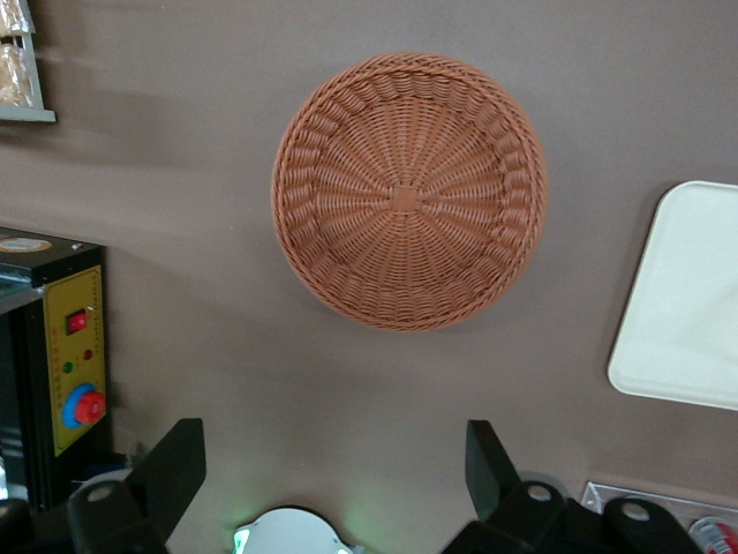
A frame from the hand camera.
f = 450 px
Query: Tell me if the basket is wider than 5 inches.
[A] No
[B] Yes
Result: B
